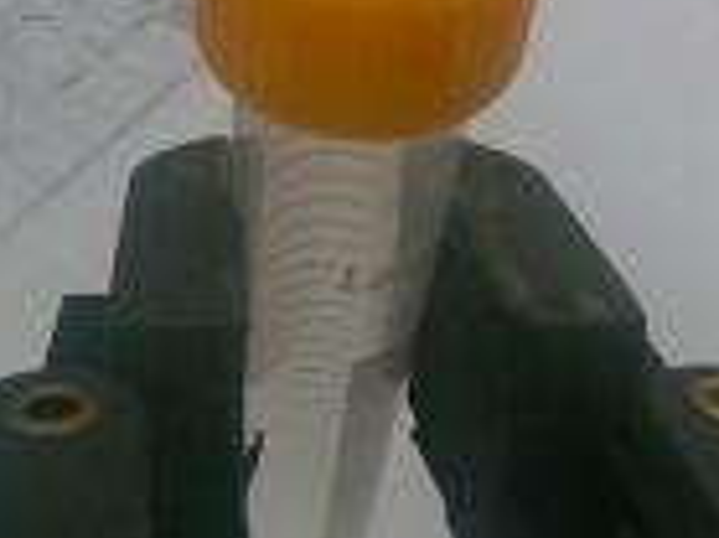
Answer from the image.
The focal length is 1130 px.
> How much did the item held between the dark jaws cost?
The photo can't show what it cost, so I can't tell.
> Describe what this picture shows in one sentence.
Two dark gripper jaws hold a clear, marked tube with an orange cap above a pale surface.
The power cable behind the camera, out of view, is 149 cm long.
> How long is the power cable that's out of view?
The power cable is 149 cm long.
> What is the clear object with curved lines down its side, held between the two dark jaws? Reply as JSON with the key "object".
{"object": "tube"}
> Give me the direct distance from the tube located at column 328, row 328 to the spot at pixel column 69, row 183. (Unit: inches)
~8 inches
